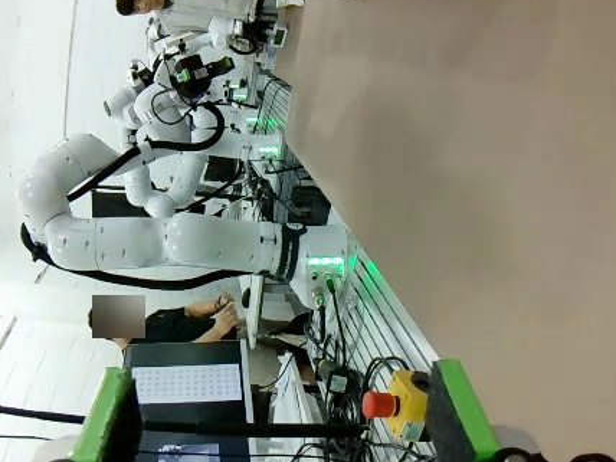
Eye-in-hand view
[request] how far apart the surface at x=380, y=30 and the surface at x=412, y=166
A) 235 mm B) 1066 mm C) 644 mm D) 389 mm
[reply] A
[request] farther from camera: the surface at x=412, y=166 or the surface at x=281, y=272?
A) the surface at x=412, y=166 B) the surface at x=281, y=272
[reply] B
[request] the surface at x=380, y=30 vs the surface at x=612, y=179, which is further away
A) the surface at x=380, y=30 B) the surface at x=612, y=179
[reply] A
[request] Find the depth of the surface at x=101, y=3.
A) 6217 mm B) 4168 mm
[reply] B
